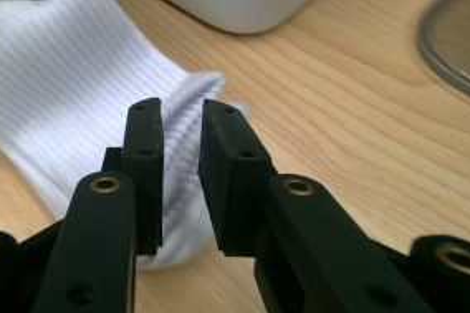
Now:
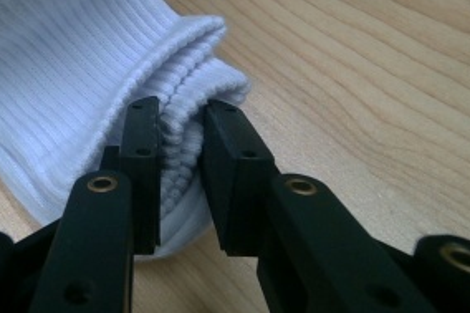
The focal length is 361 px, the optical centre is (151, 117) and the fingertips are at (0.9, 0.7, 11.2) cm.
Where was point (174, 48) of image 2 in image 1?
[184, 98]
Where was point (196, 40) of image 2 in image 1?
[200, 88]
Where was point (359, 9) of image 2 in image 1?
[328, 63]
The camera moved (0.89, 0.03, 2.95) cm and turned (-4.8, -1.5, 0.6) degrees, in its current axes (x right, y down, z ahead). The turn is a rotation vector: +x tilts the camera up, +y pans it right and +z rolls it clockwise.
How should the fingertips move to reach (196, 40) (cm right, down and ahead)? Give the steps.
Match in image 1: (200, 88)
Lens distortion: small
With the camera's turn undone = (200, 88) rotated by (4.8, 1.5, -0.6) degrees = (210, 57)
Shift in y = 57 − 40 = 17 px
Pixels from centre = 57 − 117 = -60 px
Depth = (focal length × move down − pixels from centre × move ahead) ÷ shift = (361 × 0.03 − (-60) × 2.95) ÷ 17 = (10.83 − (-177)) ÷ 17 = 187.83 ÷ 17 = 11.0 cm
Right of the camera = (x − centre x) × depth ÷ focal length = (196 − 151) × 11.0 ÷ 361 = 1.4 cm
Down from the camera = (y − centre y) × depth ÷ focal length = (40 − 117) × 11.0 ÷ 361 = -2.3 cm
Offset = (right, down, depth) − fingertips = (1.4, -2.3, 11.0) − (0.9, 0.7, 11.2) = (0.5, -3.0, -0.2) cm
Would closing now pinch that exact spot? no
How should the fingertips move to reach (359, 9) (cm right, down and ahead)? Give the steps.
Match in image 1: (328, 63)
Lens distortion: small
With the camera's turn undone = (328, 63) rotated by (4.8, 1.5, -0.6) degrees = (342, 29)
Shift in y = 29 − 9 = 20 px
Pixels from centre = 29 − 117 = -88 px
Depth = (focal length × move down − pixels from centre × move ahead) ÷ shift = (361 × 0.03 − (-88) × 2.95) ÷ 20 = (10.83 − (-259.6)) ÷ 20 = 270.43 ÷ 20 = 13.5 cm
Right of the camera = (x − centre x) × depth ÷ focal length = (359 − 151) × 13.5 ÷ 361 = 7.8 cm
Down from the camera = (y − centre y) × depth ÷ focal length = (9 − 117) × 13.5 ÷ 361 = -4.0 cm
Offset = (right, down, depth) − fingertips = (7.8, -4.0, 13.5) − (0.9, 0.7, 11.2) = (6.9, -4.7, 2.3) cm
Would closing now pinch that exact spot? no
